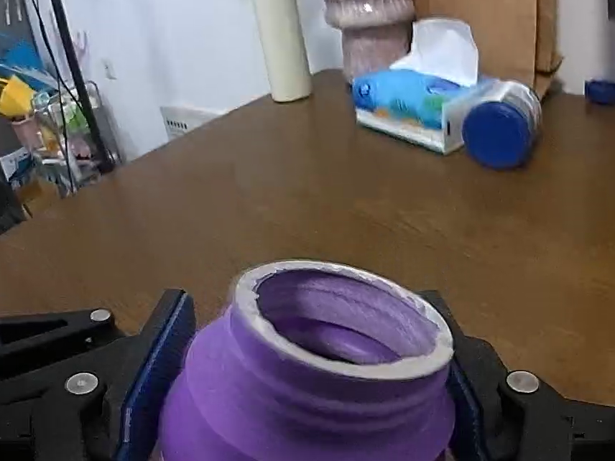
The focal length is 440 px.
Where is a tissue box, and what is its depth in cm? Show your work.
Pixel: (410, 105)
Edge pixels: (417, 144), (424, 74)
Size in the image = √((424 - 417)² + (144 - 74)²) = 70 px
Physical size ≈ 7.1 cm
Distance = focal length · physical size / size in the image = 440 · 7.1 / 70 = 44.6 cm
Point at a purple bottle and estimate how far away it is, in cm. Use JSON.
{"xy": [307, 416], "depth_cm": 6.2}
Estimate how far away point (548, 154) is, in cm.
37.4
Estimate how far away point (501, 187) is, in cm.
34.3
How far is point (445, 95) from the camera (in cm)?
39.5
